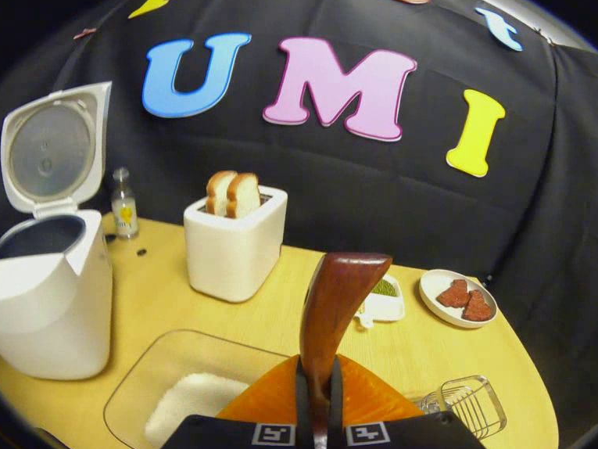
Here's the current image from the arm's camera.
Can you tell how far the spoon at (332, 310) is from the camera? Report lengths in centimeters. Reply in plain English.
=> The range from the camera to the spoon at (332, 310) is 9.4 cm.
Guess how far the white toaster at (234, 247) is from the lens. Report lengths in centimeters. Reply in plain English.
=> From where the picture was taken, the white toaster at (234, 247) is about 34.9 cm away.
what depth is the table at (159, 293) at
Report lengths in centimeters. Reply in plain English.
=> From the viewpoint of this photo, the table at (159, 293) is 37.2 cm away.
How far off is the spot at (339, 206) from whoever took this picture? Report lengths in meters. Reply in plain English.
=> The distance between the lens and the spot at (339, 206) is 0.662 m.
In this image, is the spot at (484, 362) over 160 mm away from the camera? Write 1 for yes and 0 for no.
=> 1
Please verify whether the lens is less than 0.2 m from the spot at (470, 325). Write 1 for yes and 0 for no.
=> 0
